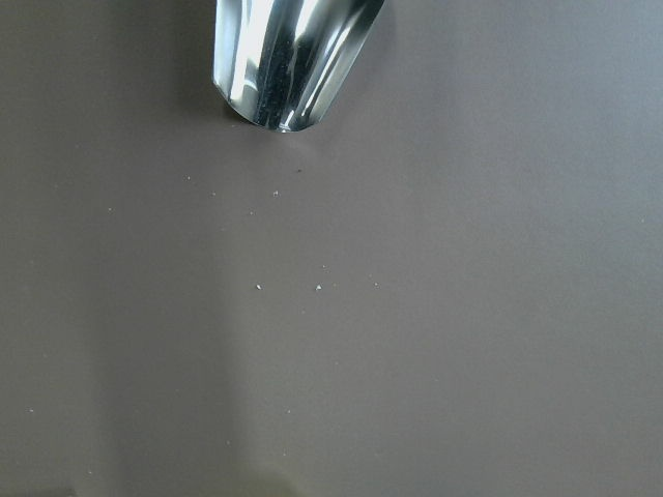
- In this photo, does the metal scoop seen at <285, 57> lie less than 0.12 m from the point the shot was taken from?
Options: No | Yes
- No
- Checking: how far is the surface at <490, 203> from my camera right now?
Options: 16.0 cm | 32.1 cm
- 32.1 cm
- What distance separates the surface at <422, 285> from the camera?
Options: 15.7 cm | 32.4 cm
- 32.4 cm
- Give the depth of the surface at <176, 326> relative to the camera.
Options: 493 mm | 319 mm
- 319 mm
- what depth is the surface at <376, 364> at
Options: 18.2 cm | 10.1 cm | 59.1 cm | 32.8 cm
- 32.8 cm
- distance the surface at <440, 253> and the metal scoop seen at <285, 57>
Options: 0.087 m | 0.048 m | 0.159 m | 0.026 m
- 0.159 m
